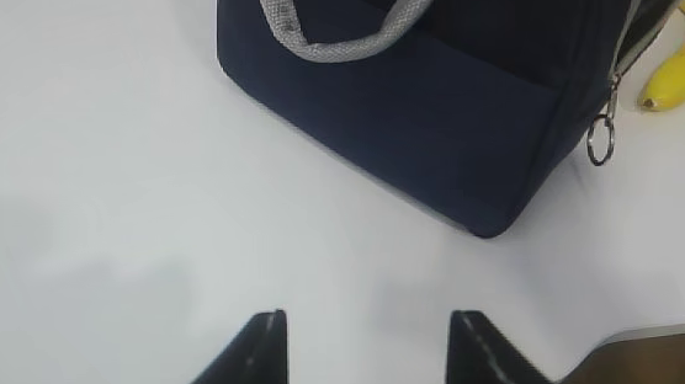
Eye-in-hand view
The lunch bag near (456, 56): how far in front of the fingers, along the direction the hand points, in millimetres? 176
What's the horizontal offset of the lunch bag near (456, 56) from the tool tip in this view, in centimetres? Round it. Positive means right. 4
